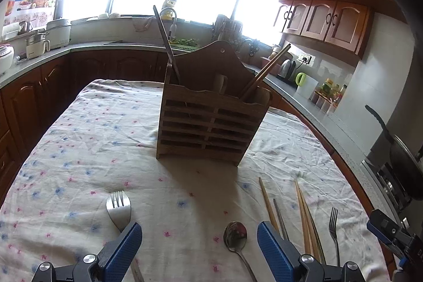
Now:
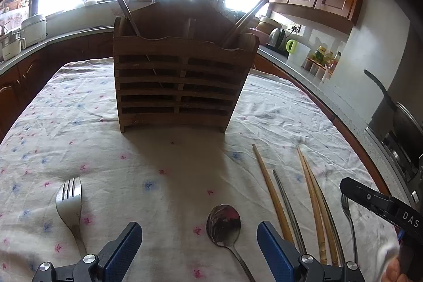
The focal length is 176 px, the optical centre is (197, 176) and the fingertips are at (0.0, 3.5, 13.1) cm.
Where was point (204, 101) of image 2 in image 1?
[225, 142]
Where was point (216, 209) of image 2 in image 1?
[230, 224]
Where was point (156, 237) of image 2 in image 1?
[187, 241]
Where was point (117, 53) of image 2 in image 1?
[165, 98]
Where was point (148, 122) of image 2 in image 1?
[179, 153]
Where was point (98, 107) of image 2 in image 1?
[134, 131]
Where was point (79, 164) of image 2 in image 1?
[122, 180]
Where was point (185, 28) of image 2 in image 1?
[216, 80]
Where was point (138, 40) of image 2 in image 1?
[182, 90]
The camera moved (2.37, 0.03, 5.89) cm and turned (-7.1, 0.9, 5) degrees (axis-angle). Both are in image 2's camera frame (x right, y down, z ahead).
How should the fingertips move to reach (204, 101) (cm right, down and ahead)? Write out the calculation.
In image 1: (225, 142)
Lens distortion: too large to triangulate
Estimated depth ≈ 19.3 cm
Right of the camera ≈ 0.8 cm
Down from the camera ≈ -8.8 cm
From the fingertips = (right, down, depth) − fingertips = (0.8, -8.8, 19.3) − (0.0, 3.5, 13.1) = (0.8, -12.3, 6.2) cm
Between the fingers? no
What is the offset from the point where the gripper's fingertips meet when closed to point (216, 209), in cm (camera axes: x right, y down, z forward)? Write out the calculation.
In image 1: (230, 224)
Lens distortion: too large to triangulate
Estimated depth ≈ 14.4 cm
Right of the camera = (x − centre x) × depth ÷ focal length = (216 − 197) × 14.4 ÷ 176 = 1.6 cm
Down from the camera = (y − centre y) × depth ÷ focal length = (209 − 176) × 14.4 ÷ 176 = 2.7 cm
From the fingertips = (right, down, depth) − fingertips = (1.6, 2.7, 14.4) − (0.0, 3.5, 13.1) = (1.6, -0.8, 1.3) cm
Between the fingers? maybe
